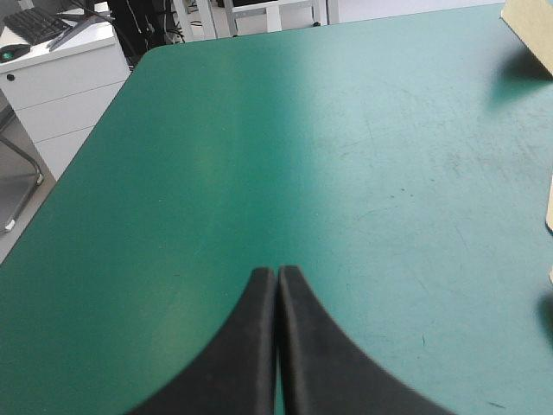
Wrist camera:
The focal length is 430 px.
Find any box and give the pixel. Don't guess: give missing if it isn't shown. x=531, y=17
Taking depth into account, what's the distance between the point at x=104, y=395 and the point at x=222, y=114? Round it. roughly 14 in
